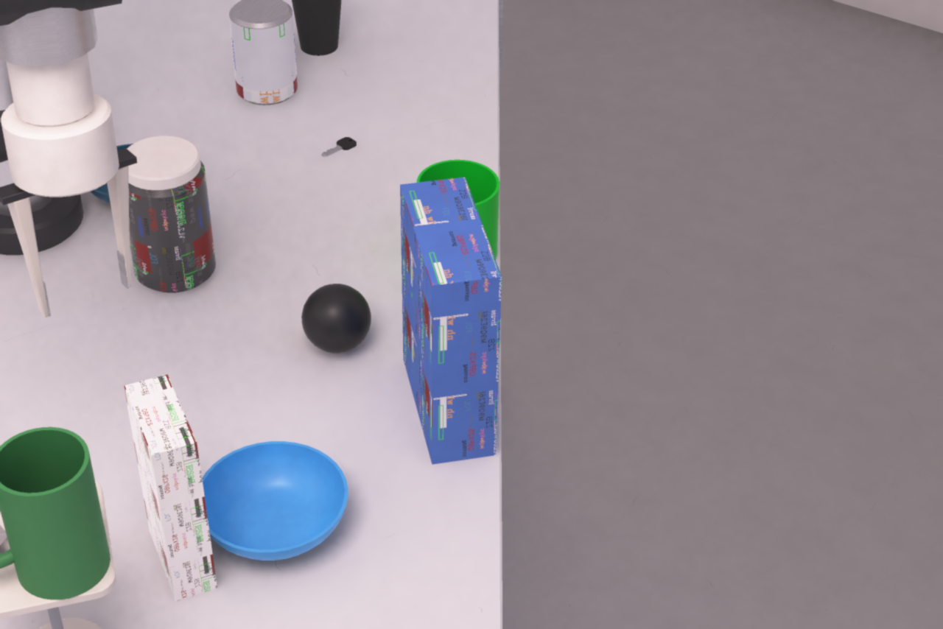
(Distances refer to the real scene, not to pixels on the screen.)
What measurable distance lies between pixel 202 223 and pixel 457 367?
363mm

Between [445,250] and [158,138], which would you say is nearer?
[445,250]

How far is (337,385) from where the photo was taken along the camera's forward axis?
1.462 m

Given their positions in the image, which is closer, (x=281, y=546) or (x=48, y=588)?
(x=48, y=588)

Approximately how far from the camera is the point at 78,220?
163.9cm

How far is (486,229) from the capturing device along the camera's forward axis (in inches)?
61.76

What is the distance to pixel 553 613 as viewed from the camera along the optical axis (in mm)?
2256

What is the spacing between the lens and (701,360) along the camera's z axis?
2692 mm

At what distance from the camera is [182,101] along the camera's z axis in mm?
1845

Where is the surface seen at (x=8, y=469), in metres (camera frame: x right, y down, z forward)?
(-0.321, 0.107, 1.064)

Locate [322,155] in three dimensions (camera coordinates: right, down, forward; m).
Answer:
(-0.171, -0.182, 1.757)

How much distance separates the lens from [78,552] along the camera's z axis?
106.4cm

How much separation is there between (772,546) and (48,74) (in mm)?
1589

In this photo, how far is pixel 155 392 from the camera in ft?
3.939

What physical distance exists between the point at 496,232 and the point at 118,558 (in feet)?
1.730

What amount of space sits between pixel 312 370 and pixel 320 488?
0.563 feet

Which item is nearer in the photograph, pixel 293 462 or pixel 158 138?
pixel 293 462
